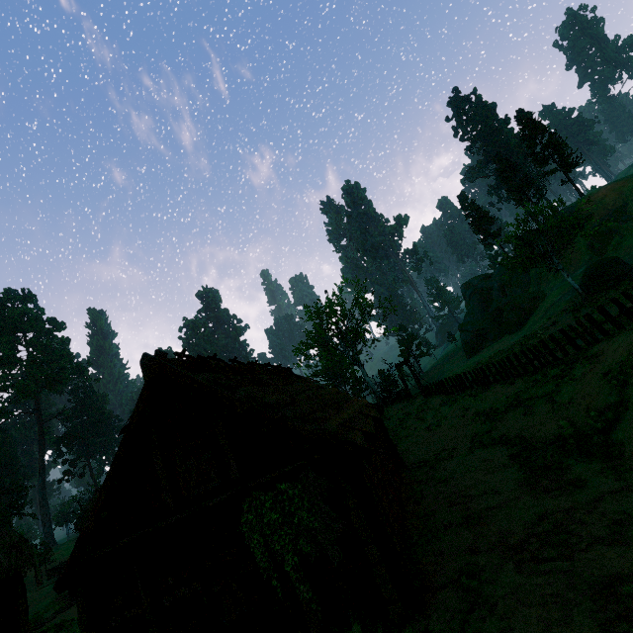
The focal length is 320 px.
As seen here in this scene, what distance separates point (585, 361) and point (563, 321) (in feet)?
60.7

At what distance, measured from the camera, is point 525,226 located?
1171 inches

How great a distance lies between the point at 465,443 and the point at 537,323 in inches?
1022

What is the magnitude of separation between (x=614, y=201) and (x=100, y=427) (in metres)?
98.4

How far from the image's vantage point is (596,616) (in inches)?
193

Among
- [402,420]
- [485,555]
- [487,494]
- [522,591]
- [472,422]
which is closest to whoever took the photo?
[522,591]

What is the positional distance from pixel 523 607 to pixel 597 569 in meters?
1.53

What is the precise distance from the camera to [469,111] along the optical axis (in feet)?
240

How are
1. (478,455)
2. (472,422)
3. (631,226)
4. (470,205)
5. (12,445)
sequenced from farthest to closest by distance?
(12,445)
(470,205)
(631,226)
(472,422)
(478,455)

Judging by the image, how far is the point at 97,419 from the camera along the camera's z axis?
67.9 m

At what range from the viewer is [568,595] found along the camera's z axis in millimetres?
5465

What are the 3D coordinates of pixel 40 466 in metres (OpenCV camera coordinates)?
(-54.07, 29.31, 61.91)

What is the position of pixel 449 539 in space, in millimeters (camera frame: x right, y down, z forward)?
(3668, 6149, 8727)

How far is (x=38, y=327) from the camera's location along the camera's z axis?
69.1m

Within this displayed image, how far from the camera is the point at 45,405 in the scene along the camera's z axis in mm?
79875

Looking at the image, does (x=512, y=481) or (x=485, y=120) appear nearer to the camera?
(x=512, y=481)

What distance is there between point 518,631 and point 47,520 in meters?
81.7

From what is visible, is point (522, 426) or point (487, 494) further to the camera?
point (522, 426)

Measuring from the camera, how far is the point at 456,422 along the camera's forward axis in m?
18.9

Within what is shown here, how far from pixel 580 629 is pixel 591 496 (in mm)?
4067

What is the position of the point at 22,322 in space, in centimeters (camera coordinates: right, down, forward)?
(-6258, 137, 6731)

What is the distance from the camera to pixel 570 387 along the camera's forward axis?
1290cm

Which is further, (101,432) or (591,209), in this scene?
(101,432)
